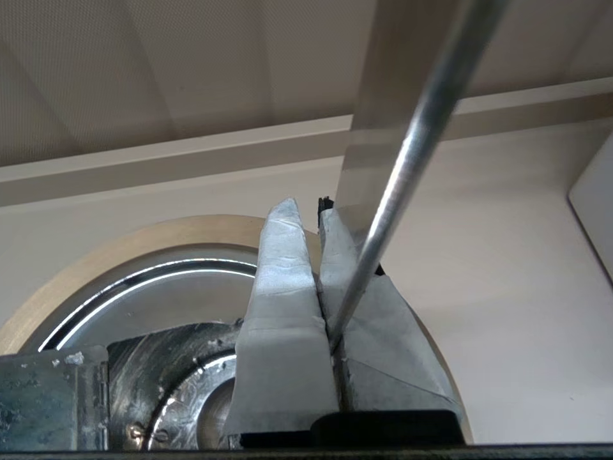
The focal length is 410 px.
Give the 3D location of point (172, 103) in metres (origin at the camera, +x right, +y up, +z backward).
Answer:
(-0.089, 0.084, -0.267)

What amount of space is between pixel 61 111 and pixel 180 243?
11.5 centimetres

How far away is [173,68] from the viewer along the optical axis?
0.803 feet

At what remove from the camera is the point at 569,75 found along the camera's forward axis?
30.6 cm

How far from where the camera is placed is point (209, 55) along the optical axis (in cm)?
24.1

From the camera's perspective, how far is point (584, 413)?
22.1cm

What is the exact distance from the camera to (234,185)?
11.86 inches

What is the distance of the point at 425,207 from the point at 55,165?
0.261 m

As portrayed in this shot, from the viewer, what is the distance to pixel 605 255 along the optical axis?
0.251 meters

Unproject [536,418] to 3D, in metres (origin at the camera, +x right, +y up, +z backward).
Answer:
(0.119, -0.098, -0.220)

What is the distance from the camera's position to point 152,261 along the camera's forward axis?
10.22 inches

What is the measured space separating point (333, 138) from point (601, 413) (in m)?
0.223

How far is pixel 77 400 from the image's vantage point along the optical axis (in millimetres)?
199

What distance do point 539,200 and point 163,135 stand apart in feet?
0.871

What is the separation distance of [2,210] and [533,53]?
388mm

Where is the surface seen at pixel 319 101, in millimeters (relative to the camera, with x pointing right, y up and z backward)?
(9, 90, -288)

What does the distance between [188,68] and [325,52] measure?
8.5cm

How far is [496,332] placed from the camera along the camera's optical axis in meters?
0.243
